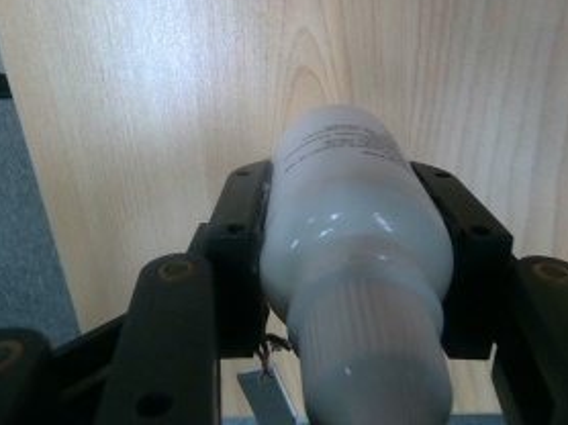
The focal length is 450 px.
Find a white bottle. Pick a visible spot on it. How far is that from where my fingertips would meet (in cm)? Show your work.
Where the fingertips would meet: pixel (328, 205), depth: about 11.2 cm
White bottle: pixel (356, 254), depth: about 6.7 cm
Ahead = object depth - fingertip depth = 6.7 - 11.2 = -4.5 cm
Right of the fingertips: about 0.1 cm
Down from the fingertips: about 0.5 cm
Straight-line distance = sqrt(ahead^2 + right^2 + down^2) = sqrt((-4.5)^2 + 0.1^2 + 0.5^2) = 4.5 cm
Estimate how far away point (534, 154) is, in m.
0.194
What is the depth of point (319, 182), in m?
0.076
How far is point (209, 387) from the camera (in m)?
0.051
